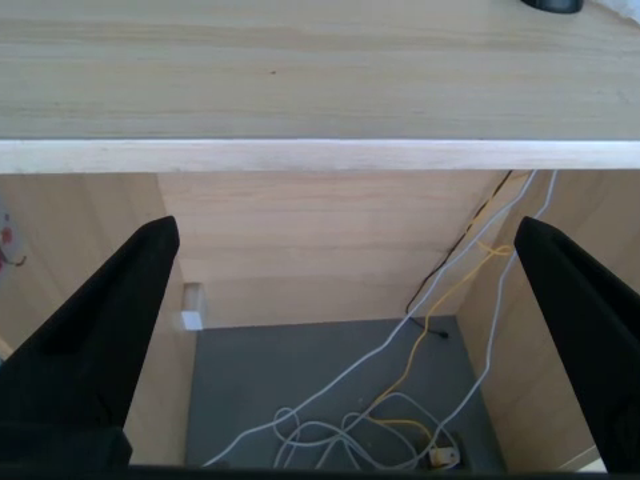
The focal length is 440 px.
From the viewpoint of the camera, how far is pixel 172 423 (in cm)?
85.5

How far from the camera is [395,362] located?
1.13m

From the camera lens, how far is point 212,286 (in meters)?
1.02

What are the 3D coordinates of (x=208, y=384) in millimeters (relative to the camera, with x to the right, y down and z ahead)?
(-274, 358, 1059)

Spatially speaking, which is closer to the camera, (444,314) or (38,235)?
(38,235)

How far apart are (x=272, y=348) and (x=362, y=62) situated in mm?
965

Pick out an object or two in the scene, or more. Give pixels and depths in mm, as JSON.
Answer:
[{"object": "worktop", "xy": [291, 80], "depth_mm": 244}]

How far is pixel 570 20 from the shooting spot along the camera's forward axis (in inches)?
12.87

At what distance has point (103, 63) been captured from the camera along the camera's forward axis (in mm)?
244

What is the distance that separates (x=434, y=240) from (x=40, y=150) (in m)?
0.89

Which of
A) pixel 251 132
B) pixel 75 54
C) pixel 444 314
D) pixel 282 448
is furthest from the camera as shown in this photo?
pixel 444 314

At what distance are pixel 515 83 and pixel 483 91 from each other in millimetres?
25

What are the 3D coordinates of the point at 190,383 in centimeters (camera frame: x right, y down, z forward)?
(-31.3, 34.6, 103.3)

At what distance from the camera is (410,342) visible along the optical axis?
3.817ft

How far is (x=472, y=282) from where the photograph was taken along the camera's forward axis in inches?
43.83

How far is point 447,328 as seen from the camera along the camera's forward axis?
3.933 ft

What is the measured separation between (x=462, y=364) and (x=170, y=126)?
109.6 cm

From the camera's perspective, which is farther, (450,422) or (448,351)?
(448,351)
